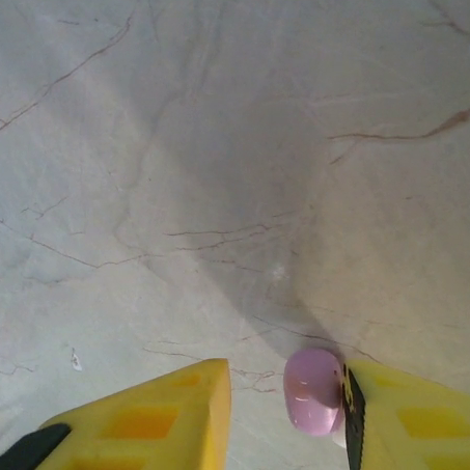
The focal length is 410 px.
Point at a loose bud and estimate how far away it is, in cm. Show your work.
Position in the image: (312, 405)
Opposite edges: (312, 347), (315, 436)
Apparent size = √((315 - 312)² + (436 - 347)²) = 89 px
Actual size ≈ 2.1 cm
Depth = focal length · actual size / apparent size = 410 · 2.1 / 89 = 9.7 cm
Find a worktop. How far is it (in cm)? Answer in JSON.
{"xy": [265, 132], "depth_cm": 8.6}
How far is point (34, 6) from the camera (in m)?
0.100
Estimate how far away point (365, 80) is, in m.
0.074
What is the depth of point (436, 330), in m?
0.086
